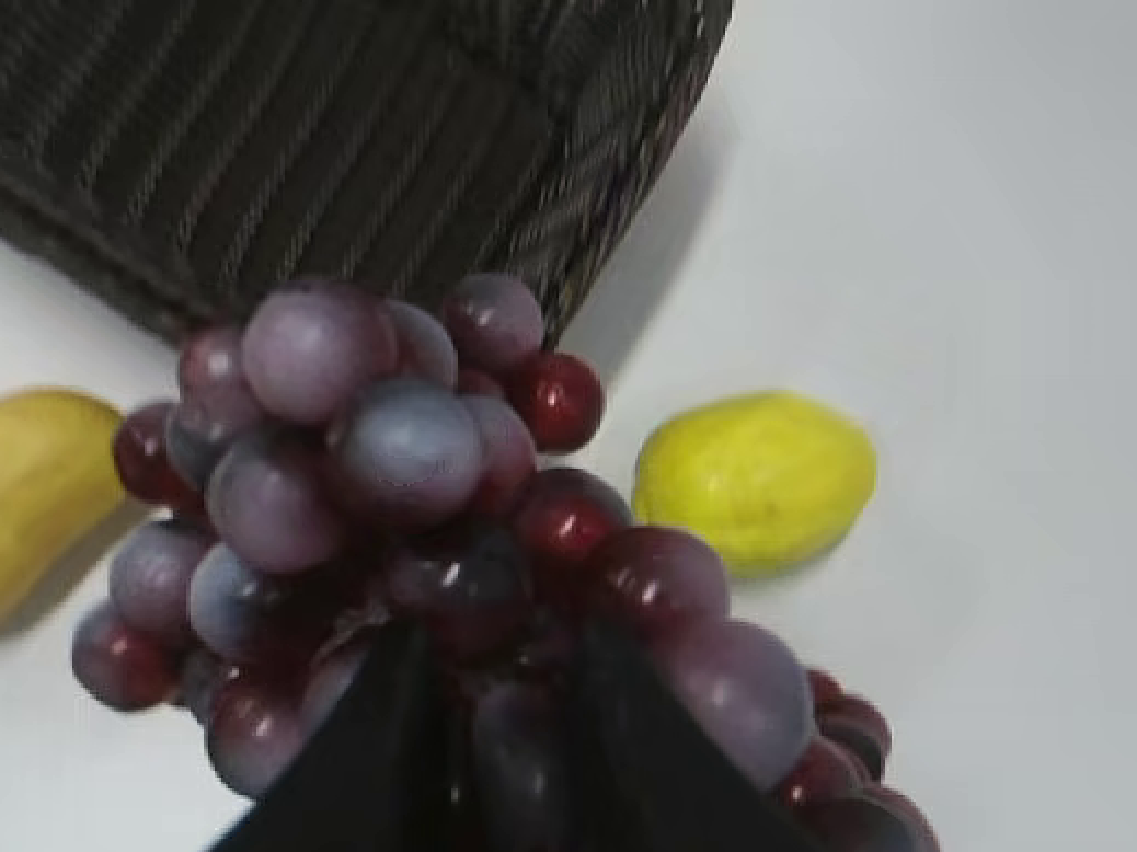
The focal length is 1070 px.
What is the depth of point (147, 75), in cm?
43.0
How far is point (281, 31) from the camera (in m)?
0.44
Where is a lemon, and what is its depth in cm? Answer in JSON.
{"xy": [767, 471], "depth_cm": 38.0}
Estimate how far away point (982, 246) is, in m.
0.44
